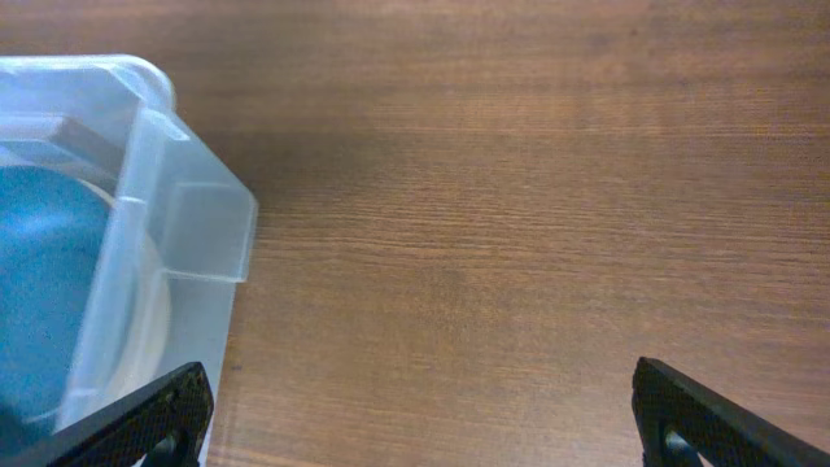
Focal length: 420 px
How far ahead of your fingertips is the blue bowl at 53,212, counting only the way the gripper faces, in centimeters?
20.3 centimeters from the fingertips.
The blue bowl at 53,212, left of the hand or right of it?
Left!
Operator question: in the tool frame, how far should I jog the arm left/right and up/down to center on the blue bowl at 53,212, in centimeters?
It's 25.7 centimeters to the left and 4.0 centimeters down in the gripper's frame.
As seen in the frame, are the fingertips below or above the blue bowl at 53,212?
In the frame, the fingertips are below the blue bowl at 53,212.
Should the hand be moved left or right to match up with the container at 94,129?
Left, I think.
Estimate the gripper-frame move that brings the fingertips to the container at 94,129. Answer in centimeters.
In the end effector's own frame, reaching the container at 94,129 takes a move of 20.5 centimeters to the left, 2.0 centimeters up and 19.8 centimeters forward.
